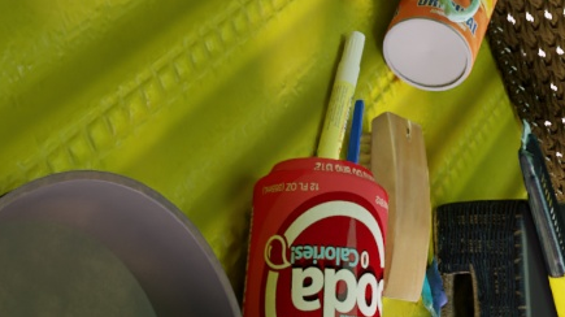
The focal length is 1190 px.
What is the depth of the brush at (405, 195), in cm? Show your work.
Opposite edges: (387, 112), (414, 302)
True span across the view ≈ 12.2 cm
Span in pixels = √((414 − 387)² + (302 − 112)²) = 192 px
Depth = focal length × true span ÷ span in pixels = 1190 × 12.2 ÷ 192 = 75.6 cm
